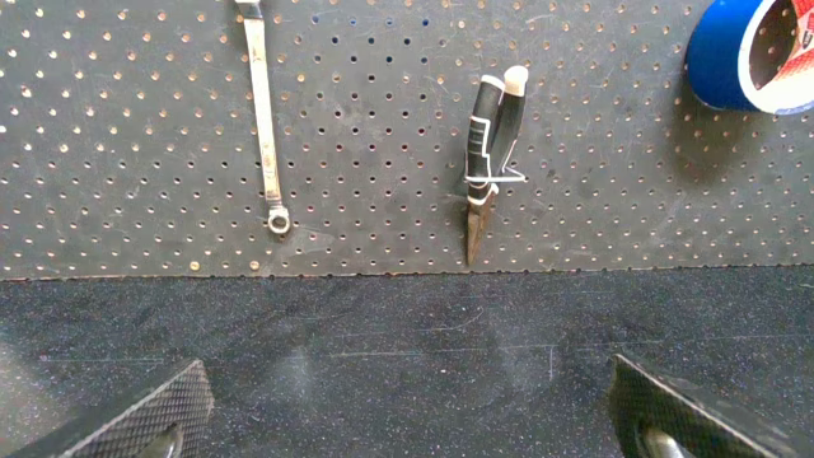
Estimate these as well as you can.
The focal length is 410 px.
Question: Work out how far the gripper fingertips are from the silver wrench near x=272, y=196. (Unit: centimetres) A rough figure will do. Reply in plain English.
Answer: The Euclidean distance from the gripper fingertips to the silver wrench near x=272, y=196 is 27 centimetres.

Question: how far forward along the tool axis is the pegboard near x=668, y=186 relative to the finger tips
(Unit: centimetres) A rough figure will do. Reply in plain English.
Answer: To be level with the pegboard near x=668, y=186, the gripper must still advance 29 centimetres.

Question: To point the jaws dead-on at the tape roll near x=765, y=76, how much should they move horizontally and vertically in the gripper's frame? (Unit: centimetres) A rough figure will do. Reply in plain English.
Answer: Aligning the claw with the tape roll near x=765, y=76 in the end effector's frame takes 27 centimetres to the right and 4 centimetres up.

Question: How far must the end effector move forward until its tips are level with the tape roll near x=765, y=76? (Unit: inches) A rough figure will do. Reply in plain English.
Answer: Along where the gripper points, the separation between its tips and the tape roll near x=765, y=76 is 11 inches.

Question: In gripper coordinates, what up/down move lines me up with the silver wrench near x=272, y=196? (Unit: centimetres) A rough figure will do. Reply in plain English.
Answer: The TCP, moving up or down in gripper coordinates to center on the silver wrench near x=272, y=196, needs to go 5 centimetres down.

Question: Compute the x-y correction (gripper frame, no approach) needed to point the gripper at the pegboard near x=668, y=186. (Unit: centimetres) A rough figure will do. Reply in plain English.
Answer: The in-plane displacement from the gripper axis to the pegboard near x=668, y=186 amounts to 22 centimetres to the right and 5 centimetres down.

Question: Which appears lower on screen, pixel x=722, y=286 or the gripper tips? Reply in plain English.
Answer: In the picture, the gripper tips appear lower than pixel x=722, y=286.

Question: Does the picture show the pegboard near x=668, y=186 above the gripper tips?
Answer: Yes.

